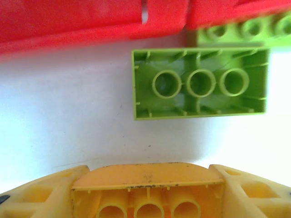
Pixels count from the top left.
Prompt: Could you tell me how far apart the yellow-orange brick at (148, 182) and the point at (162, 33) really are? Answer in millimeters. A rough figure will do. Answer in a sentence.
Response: The Euclidean distance from the yellow-orange brick at (148, 182) to the point at (162, 33) measures 59mm.

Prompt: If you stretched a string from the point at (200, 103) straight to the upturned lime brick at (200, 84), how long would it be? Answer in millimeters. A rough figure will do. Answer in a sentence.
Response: The point at (200, 103) and the upturned lime brick at (200, 84) sit about 12mm from each other.

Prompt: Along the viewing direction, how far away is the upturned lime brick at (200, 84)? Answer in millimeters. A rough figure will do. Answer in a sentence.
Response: Seen from the camera, the upturned lime brick at (200, 84) lies at a depth of 94mm.

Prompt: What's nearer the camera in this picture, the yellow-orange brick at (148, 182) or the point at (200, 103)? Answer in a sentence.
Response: In the depth comparison of the yellow-orange brick at (148, 182) and the point at (200, 103), the closer one is the yellow-orange brick at (148, 182).

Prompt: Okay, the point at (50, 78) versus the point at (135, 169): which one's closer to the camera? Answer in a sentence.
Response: When the point at (50, 78) and the point at (135, 169) are compared by distance to the camera, the closer is the point at (135, 169).

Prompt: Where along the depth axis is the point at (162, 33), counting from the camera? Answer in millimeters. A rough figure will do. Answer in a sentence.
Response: The camera's distance to the point at (162, 33) comes out to 73mm.

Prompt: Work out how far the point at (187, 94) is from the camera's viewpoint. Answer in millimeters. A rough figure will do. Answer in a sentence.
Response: The camera sees the point at (187, 94) at a depth of 95mm.

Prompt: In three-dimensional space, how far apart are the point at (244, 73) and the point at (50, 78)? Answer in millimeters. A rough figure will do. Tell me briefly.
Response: Straight-line distance, the point at (244, 73) to the point at (50, 78): 101mm.

